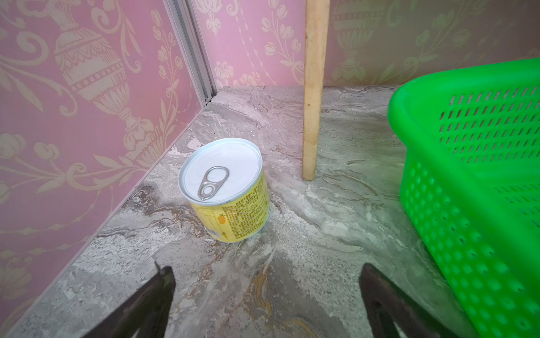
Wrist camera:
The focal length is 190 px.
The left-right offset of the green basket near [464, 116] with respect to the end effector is 0.18 meters right.
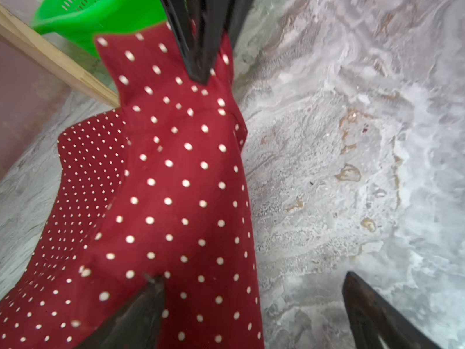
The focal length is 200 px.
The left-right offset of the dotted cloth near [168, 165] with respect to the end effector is 0.04 meters left.
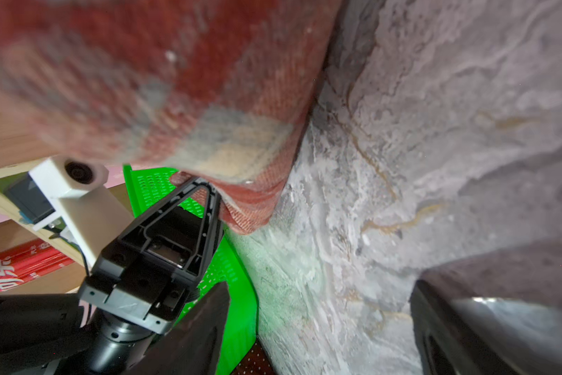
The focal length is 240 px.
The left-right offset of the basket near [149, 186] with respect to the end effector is 0.26 meters left.
